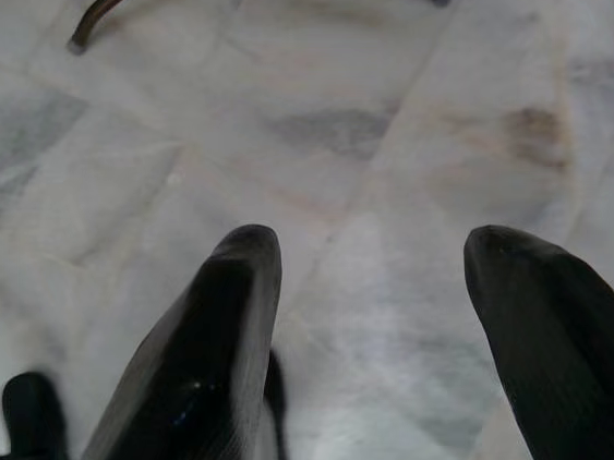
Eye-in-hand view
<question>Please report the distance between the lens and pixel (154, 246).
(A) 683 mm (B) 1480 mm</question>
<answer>(A)</answer>
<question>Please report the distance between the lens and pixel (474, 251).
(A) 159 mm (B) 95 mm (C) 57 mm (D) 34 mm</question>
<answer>(B)</answer>
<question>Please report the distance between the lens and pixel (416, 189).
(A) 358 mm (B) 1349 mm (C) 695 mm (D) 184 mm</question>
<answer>(C)</answer>
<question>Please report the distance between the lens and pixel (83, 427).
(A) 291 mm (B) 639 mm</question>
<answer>(B)</answer>
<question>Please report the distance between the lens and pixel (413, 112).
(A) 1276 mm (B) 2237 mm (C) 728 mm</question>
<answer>(C)</answer>
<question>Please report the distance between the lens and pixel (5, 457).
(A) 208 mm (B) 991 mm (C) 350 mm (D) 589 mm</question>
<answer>(D)</answer>
